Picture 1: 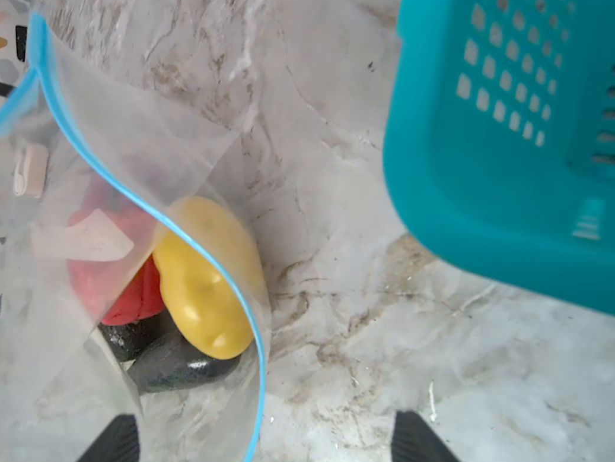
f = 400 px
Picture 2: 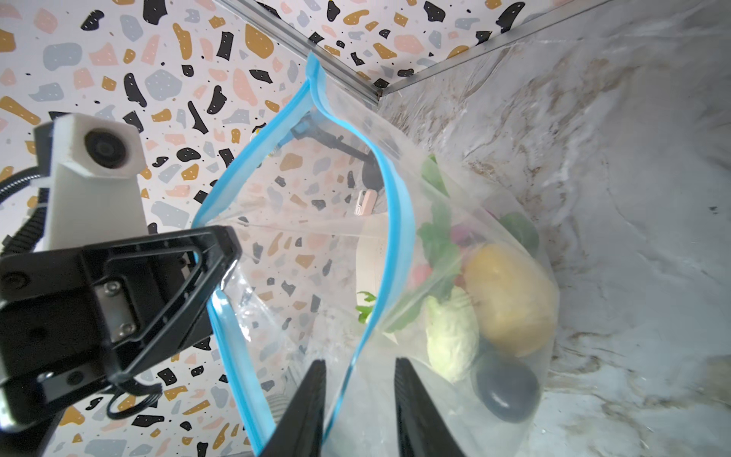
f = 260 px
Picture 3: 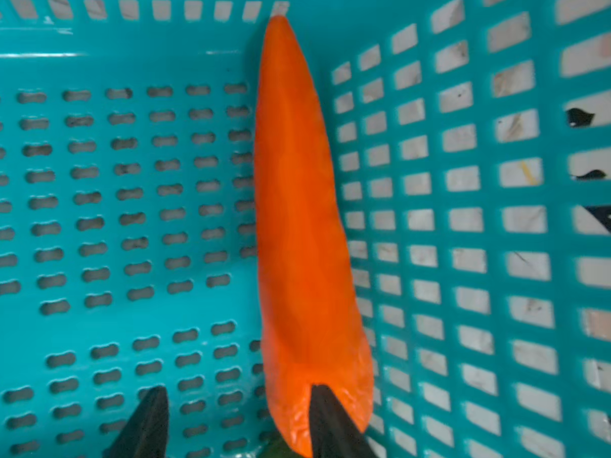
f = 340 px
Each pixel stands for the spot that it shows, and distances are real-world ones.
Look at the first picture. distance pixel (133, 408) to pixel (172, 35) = 31 centimeters.
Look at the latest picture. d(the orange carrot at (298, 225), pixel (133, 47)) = 9 centimeters.
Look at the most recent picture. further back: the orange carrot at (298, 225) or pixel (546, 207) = The orange carrot at (298, 225).
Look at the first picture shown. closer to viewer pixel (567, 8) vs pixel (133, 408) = Pixel (567, 8).
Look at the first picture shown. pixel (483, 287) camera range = 21 centimeters.
